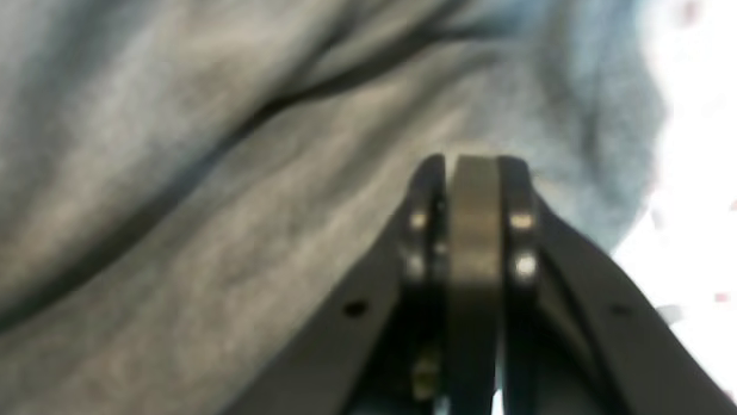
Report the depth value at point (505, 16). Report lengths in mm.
~205 mm.
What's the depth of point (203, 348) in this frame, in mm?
~203 mm.
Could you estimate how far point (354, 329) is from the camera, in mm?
~81 mm.
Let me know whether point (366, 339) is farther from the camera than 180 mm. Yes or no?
No.
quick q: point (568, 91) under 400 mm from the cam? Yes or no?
Yes.
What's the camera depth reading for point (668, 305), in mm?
~199 mm.
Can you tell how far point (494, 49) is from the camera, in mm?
~205 mm.
